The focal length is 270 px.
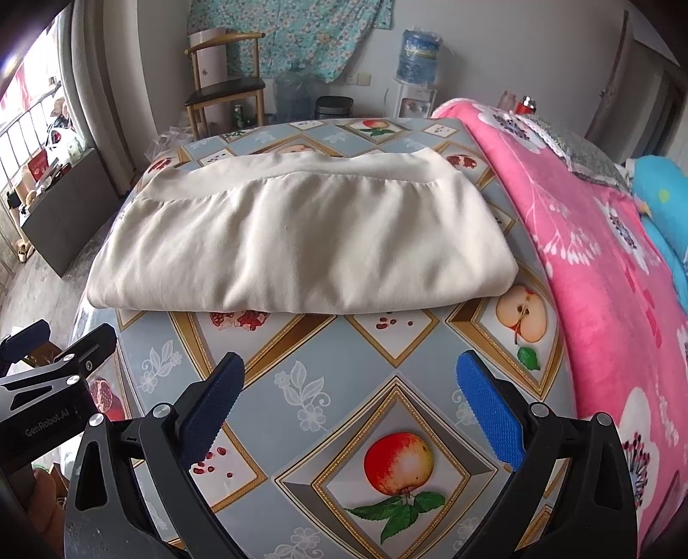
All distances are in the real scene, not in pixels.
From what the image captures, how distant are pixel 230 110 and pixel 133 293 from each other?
5.971 ft

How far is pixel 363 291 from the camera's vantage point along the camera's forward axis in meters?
0.227

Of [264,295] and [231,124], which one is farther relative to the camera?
[231,124]

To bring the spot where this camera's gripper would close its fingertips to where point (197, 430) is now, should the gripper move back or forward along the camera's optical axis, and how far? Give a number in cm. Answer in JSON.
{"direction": "back", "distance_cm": 6.5}

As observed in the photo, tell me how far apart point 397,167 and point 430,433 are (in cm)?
32.4

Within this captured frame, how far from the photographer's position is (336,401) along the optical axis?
20.0 centimetres

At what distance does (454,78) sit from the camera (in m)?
1.355

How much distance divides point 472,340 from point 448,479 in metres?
0.135

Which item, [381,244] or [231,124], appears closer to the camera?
[381,244]

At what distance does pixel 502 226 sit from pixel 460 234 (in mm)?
101

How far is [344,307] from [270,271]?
70mm

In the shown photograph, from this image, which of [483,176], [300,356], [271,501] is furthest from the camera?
[483,176]

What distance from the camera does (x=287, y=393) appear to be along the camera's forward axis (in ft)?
0.660

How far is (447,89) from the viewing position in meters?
1.435

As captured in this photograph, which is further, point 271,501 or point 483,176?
point 483,176

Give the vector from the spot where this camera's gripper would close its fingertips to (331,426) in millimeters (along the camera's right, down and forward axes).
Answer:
(-17, 79, 59)

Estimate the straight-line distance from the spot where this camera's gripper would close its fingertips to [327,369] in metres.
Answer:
0.097

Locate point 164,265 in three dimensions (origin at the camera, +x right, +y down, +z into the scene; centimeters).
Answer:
(-17.9, -1.6, 20.8)

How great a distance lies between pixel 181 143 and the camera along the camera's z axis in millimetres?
1194

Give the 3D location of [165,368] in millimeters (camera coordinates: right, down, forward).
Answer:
(-178, 83, 199)

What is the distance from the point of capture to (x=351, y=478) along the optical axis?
16.3 centimetres

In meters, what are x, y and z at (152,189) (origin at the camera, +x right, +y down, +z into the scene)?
(-0.292, -0.137, 0.292)

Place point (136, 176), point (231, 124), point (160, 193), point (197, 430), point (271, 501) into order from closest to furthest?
point (197, 430), point (271, 501), point (160, 193), point (136, 176), point (231, 124)

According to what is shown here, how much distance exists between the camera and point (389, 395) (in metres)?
0.205

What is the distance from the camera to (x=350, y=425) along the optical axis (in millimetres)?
189

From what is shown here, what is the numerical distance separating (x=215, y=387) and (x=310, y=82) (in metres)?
1.874

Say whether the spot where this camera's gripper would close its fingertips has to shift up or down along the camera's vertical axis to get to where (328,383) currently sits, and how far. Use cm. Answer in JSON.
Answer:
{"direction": "down", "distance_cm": 4.8}
